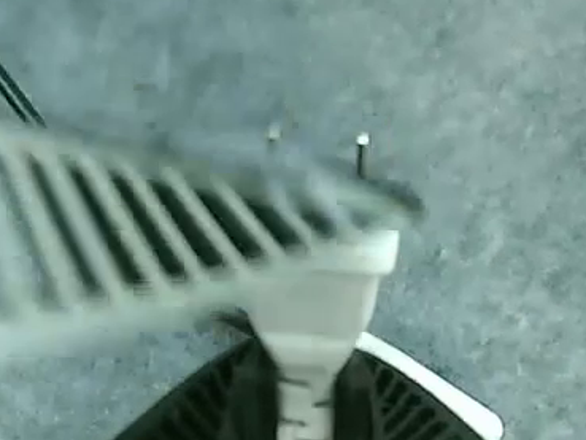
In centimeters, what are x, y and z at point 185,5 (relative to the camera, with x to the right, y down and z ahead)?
(-3.2, -6.5, 22.1)

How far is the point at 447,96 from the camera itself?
203 mm

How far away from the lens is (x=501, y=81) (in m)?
0.202

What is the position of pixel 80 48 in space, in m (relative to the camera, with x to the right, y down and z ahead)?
(-0.063, -0.051, 0.223)

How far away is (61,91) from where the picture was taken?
22.1 cm

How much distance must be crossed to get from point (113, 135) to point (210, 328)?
0.210ft

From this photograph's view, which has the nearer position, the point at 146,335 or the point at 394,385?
the point at 394,385

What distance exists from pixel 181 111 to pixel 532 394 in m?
0.126

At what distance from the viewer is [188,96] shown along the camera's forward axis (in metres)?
0.215

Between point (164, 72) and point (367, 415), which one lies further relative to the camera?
point (164, 72)

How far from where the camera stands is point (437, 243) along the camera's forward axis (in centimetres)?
19.4

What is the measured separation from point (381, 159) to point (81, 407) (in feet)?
0.349

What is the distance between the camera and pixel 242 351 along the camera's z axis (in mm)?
124

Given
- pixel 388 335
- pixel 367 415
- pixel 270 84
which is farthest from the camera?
pixel 270 84

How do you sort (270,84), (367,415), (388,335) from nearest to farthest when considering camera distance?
1. (367,415)
2. (388,335)
3. (270,84)

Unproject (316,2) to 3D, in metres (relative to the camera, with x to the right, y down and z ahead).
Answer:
(0.007, -0.065, 0.215)

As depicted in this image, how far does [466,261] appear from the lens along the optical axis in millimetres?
192

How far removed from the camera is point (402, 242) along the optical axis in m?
0.196

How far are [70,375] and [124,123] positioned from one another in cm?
7.3

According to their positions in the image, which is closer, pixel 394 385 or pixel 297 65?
pixel 394 385

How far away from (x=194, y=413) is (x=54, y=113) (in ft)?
0.460

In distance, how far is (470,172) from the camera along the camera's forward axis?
0.197 meters
